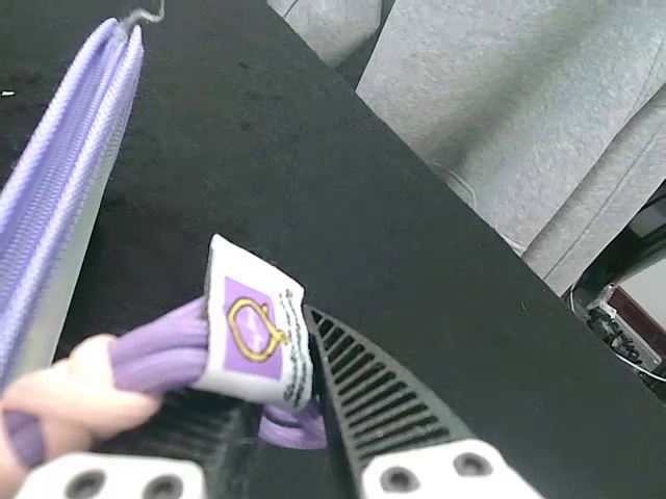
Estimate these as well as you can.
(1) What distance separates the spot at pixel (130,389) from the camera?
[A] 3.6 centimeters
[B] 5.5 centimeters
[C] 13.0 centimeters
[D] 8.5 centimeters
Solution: D
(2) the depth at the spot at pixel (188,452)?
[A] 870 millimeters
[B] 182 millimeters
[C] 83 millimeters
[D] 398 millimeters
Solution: C
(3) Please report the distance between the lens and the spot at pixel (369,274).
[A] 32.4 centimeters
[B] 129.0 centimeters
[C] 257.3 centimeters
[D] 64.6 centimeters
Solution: A
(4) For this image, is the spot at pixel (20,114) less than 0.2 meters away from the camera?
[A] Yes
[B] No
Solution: B
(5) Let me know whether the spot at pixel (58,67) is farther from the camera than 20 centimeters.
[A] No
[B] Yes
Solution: B
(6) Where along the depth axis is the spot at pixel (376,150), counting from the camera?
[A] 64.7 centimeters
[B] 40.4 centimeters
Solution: B
